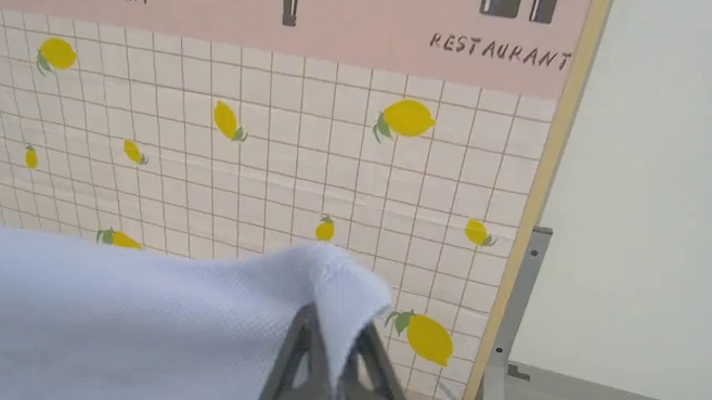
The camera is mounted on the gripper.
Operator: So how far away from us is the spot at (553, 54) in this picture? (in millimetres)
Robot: 703 mm
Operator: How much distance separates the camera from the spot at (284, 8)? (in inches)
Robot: 30.1 in
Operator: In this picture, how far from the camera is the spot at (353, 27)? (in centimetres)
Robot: 75.1 cm
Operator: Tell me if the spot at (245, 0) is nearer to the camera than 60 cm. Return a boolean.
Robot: false
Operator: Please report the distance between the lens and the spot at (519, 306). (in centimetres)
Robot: 99.2 cm
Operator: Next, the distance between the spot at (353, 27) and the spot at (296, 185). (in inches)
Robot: 9.8 in
